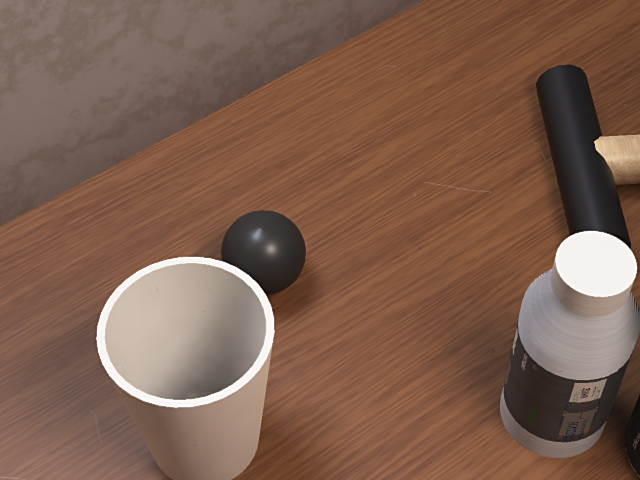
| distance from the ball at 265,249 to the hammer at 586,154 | 6.6 inches |
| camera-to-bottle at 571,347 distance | 18.6 inches |
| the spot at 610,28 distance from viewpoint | 27.4 inches |
